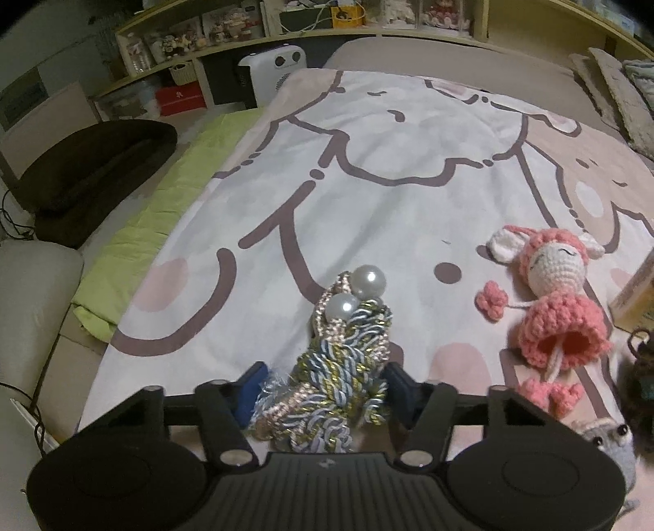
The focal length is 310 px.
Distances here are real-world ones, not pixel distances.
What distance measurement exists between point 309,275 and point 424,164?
17.7cm

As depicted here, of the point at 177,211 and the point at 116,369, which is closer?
the point at 116,369

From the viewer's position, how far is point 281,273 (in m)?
0.20

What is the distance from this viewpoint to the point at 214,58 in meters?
0.85

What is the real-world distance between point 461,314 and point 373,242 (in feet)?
0.26

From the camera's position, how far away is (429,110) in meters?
0.35

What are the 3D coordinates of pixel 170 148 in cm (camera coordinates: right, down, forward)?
(-49.8, -47.8, 79.3)

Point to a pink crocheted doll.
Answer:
(552, 294)

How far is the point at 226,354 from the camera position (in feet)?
0.54

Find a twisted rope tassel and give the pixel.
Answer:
(348, 360)

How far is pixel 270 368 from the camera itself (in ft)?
0.53

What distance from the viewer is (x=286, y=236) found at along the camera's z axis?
22.0 centimetres

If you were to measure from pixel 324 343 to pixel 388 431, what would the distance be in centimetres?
6.0

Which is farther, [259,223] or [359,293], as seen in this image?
[259,223]

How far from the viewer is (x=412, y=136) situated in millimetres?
305

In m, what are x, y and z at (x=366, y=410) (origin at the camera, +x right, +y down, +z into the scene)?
(0.017, 0.049, 0.126)

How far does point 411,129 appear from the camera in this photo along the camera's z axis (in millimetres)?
316

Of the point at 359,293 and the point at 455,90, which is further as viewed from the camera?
the point at 455,90

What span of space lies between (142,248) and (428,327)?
46.0 centimetres
